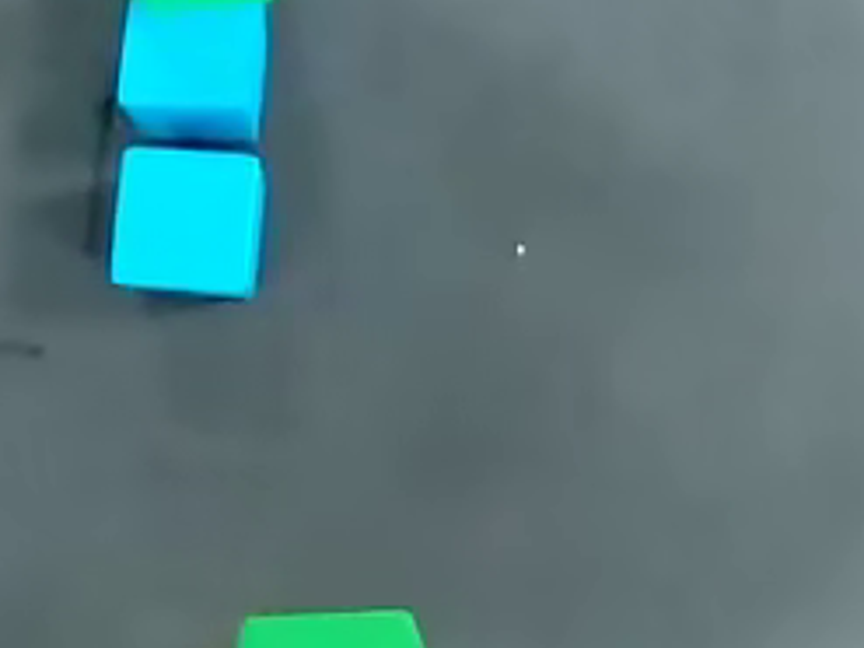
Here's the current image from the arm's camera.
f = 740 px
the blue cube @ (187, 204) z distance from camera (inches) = 5.9
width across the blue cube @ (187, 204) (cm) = 3.1
